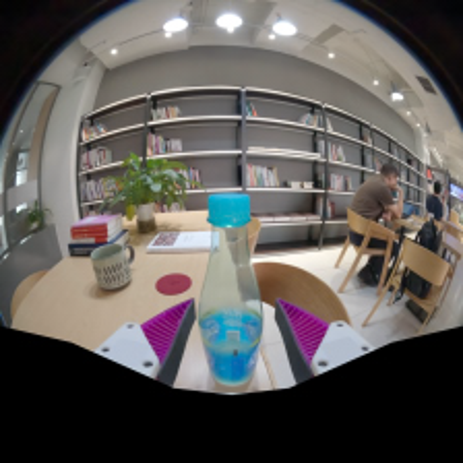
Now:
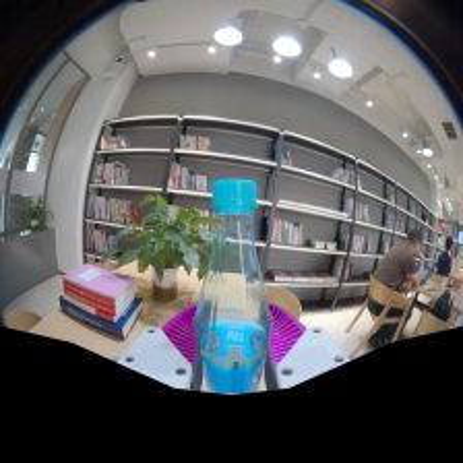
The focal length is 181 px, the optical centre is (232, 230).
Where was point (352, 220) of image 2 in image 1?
[326, 159]
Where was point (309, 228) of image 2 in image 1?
[283, 170]
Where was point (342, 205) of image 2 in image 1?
[315, 147]
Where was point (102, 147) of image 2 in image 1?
[83, 139]
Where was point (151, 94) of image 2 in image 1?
[120, 81]
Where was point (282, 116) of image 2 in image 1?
[244, 75]
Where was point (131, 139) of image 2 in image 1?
[108, 124]
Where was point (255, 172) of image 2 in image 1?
[224, 128]
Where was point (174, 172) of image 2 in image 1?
[151, 142]
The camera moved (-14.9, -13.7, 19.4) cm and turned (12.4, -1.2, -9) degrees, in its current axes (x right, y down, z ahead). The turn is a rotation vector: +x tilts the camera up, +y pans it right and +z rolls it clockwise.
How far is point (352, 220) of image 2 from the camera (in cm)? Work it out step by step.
In image 1: (326, 159)
Lens distortion: too large to triangulate
Estimated depth ≈ 183.8 cm
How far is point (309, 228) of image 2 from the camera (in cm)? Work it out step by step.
In image 1: (283, 170)
Lens distortion: too large to triangulate
Estimated depth ≈ 211.2 cm
